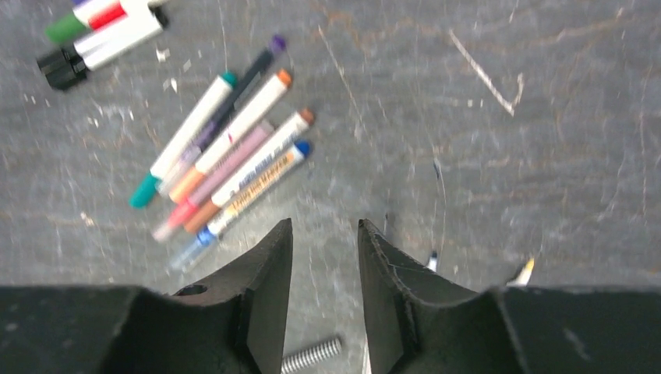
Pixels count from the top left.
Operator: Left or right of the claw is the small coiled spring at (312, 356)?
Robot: Left
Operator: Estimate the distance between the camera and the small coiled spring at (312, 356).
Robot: Around 23.9cm
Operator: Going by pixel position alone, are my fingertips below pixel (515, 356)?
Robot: No
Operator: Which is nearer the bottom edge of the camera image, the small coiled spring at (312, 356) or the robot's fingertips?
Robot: The small coiled spring at (312, 356)
